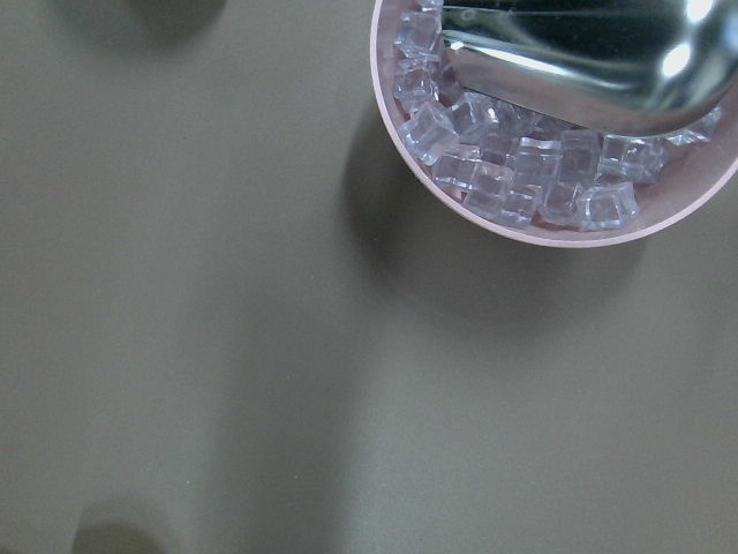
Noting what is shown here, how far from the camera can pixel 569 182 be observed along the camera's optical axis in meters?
0.289

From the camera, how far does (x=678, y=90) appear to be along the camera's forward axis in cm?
24.4

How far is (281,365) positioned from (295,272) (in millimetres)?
60

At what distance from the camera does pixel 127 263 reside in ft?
1.153

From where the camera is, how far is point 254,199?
350 mm

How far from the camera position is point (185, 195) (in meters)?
0.352

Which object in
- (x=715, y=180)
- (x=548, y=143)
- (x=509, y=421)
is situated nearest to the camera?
(x=715, y=180)

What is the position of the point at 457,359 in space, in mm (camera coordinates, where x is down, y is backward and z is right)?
(54, -339, 55)

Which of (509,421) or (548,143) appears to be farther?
(509,421)

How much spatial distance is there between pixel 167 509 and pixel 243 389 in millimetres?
91

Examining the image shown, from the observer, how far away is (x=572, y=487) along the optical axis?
332mm

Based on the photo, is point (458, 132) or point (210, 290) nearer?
point (458, 132)

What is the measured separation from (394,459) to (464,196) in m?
0.170

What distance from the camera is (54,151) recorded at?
14.06 inches

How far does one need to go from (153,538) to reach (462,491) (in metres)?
0.200

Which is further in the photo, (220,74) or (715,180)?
(220,74)

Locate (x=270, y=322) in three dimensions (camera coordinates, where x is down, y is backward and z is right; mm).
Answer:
(31, -345, -65)

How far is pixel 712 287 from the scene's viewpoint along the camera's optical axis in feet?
1.099

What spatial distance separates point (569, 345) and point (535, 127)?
0.455 feet

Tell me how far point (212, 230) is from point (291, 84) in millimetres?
109

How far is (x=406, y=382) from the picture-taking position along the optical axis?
0.340m

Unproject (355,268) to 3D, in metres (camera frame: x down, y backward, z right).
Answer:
(-0.004, -0.345, -0.010)

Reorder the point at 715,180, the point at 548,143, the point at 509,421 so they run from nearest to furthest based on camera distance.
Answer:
the point at 715,180 < the point at 548,143 < the point at 509,421
